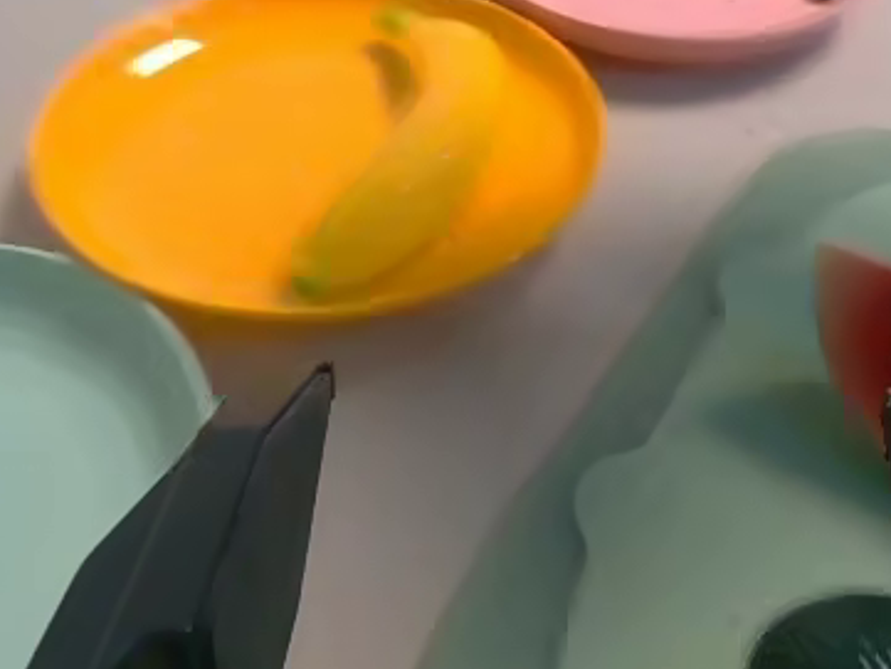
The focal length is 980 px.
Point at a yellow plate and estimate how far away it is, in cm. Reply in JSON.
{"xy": [196, 144], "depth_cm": 35.4}
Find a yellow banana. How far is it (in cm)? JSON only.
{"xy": [410, 193], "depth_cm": 30.5}
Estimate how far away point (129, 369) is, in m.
0.275
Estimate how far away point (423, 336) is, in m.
0.297
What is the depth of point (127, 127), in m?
0.356
